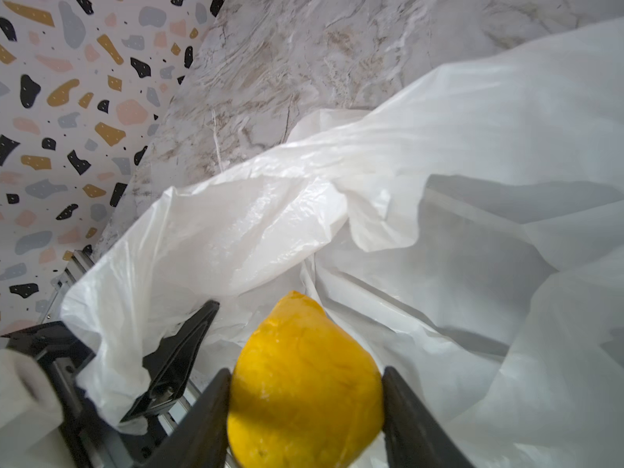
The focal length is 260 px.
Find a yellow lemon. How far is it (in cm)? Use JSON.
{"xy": [304, 404], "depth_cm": 7.8}
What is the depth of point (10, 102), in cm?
45.1
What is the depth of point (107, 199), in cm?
60.5
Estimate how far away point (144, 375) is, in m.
0.14
